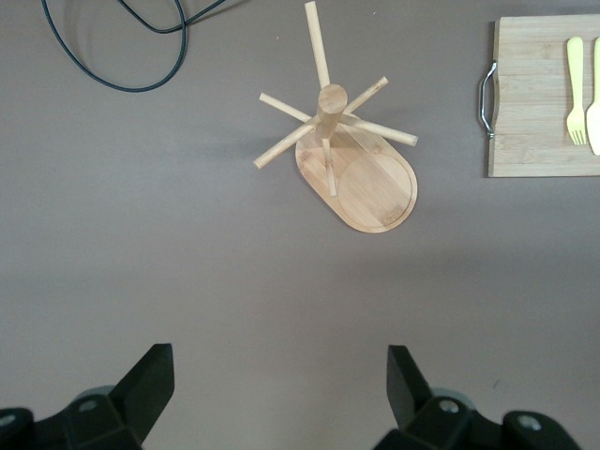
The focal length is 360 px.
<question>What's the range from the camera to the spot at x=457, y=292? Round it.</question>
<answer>61 cm.</answer>
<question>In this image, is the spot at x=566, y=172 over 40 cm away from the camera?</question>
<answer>Yes.</answer>
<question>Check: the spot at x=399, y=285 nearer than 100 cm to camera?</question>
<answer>Yes.</answer>
